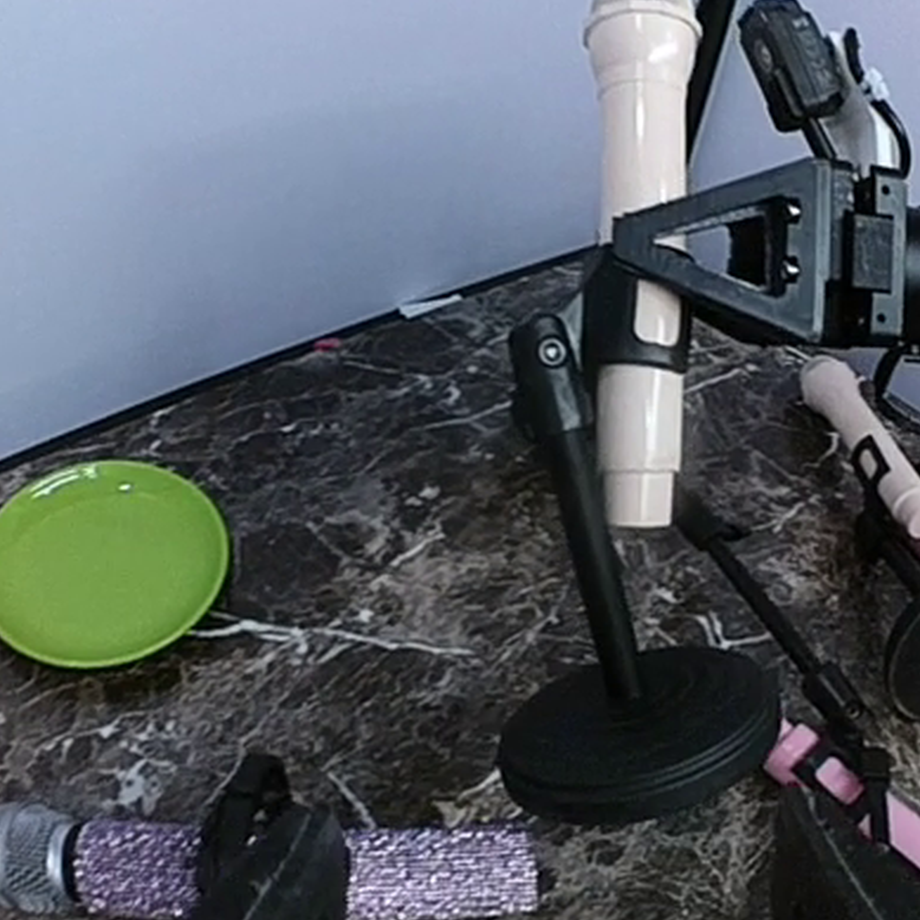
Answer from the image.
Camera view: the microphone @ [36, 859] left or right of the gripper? Left
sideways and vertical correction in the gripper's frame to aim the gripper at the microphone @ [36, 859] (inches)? Left by 7.9 in, down by 6.7 in
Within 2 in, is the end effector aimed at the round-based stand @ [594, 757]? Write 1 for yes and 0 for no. 0
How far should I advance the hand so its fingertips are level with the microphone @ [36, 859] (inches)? 3.4 in
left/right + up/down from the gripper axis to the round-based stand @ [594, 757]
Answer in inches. Right by 0.6 in, down by 4.9 in
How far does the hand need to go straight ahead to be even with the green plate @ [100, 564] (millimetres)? 273 mm
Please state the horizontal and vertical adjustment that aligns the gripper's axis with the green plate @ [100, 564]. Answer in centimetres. Left by 25.3 cm, down by 15.6 cm
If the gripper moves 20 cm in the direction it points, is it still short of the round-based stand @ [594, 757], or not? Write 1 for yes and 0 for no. 0
